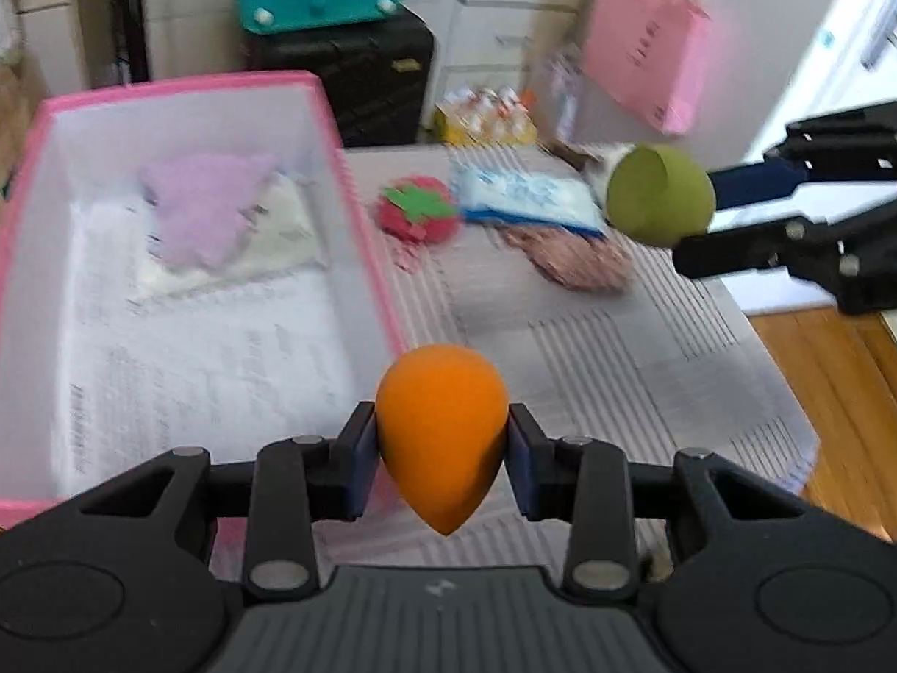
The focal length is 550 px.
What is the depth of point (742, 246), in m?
0.166
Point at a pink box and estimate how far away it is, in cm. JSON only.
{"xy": [59, 311], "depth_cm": 30.1}
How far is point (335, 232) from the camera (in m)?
0.326
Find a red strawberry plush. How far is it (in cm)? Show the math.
Location: (415, 208)
Edge pixels: (375, 205), (458, 213)
Apparent size = √((458 − 375)² + (213 − 205)²) = 83 px
True size ≈ 6.2 cm
Depth = focal length × true size ÷ apparent size = 550 × 6.2 ÷ 83 = 41.1 cm
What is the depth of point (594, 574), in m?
0.057
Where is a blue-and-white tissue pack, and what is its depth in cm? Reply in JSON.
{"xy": [489, 195], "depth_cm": 43.7}
